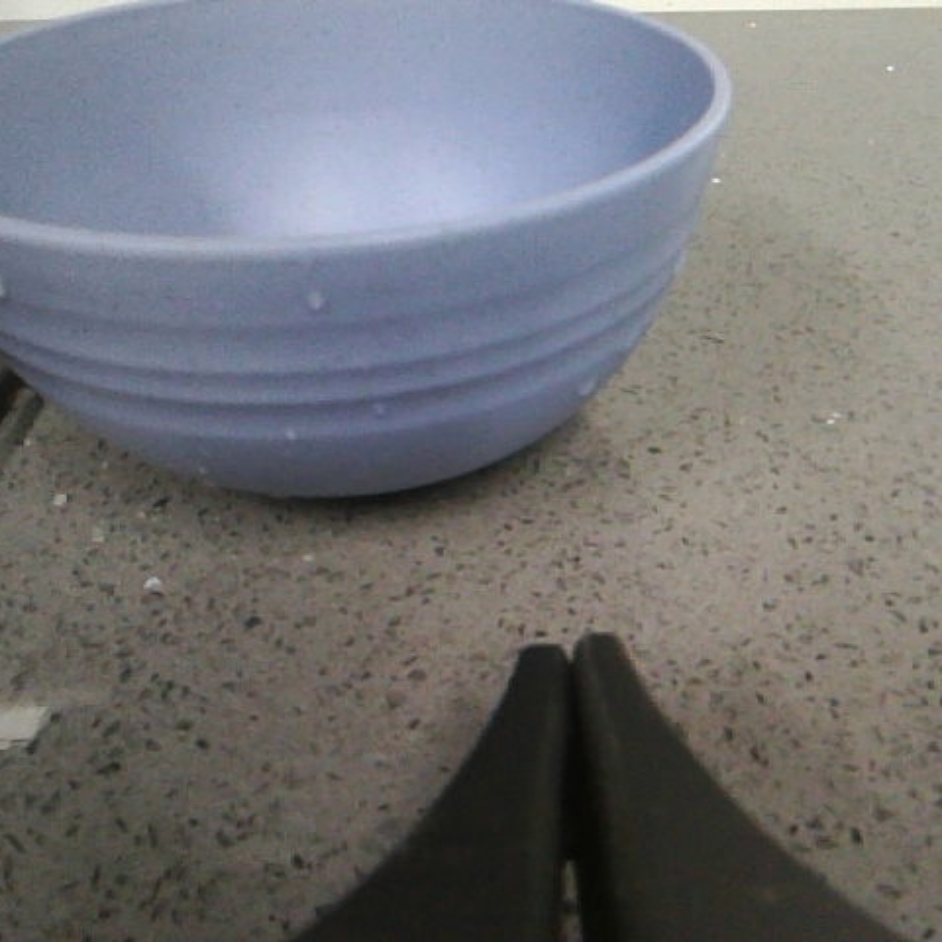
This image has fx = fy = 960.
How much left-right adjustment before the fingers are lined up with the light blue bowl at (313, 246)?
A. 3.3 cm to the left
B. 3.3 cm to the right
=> A. 3.3 cm to the left
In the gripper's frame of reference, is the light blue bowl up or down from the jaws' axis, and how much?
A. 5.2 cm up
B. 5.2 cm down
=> A. 5.2 cm up
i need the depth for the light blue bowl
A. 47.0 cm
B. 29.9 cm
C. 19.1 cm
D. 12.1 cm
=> D. 12.1 cm
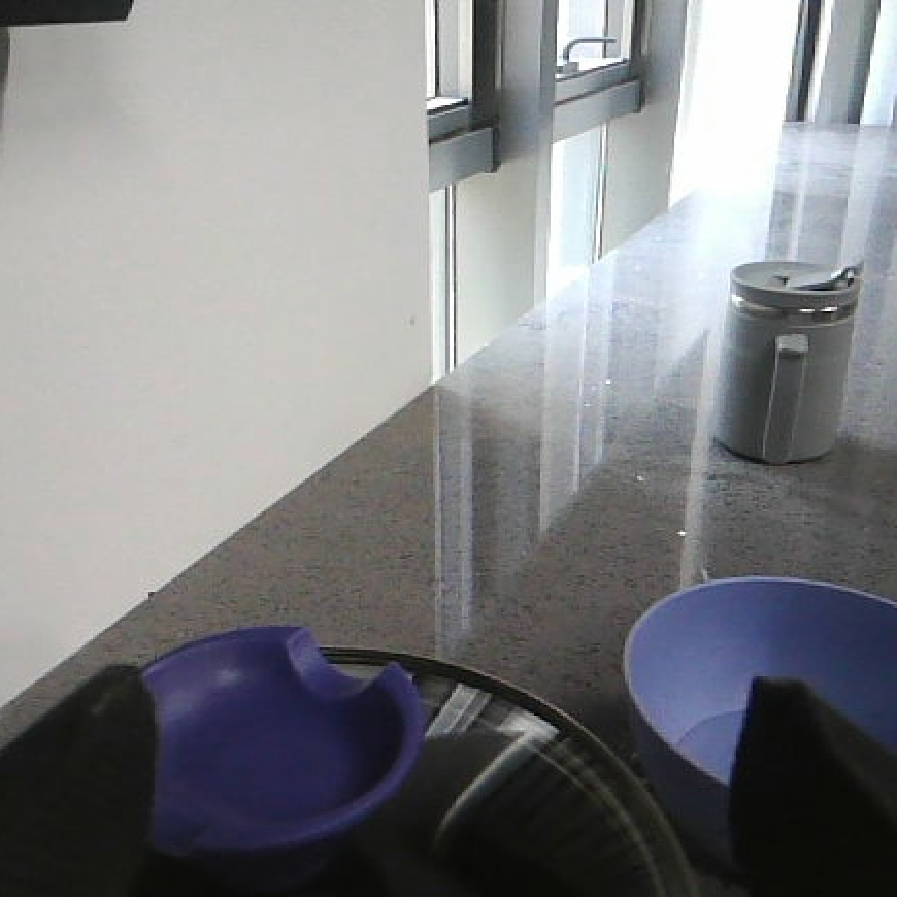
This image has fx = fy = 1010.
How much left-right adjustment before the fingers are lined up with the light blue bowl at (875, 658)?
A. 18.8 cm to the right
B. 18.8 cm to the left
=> A. 18.8 cm to the right
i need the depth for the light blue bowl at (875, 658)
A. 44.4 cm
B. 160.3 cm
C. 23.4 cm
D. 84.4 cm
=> A. 44.4 cm
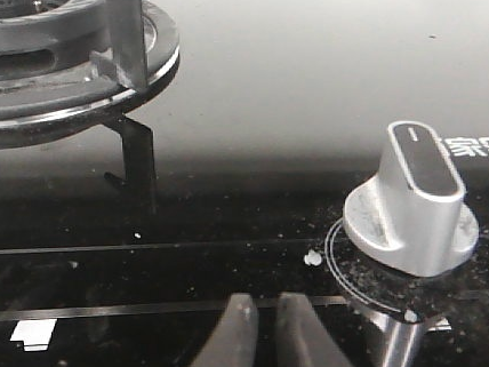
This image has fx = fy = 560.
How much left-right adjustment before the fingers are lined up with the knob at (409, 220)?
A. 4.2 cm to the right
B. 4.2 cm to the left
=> A. 4.2 cm to the right
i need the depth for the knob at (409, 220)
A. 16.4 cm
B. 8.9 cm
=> A. 16.4 cm
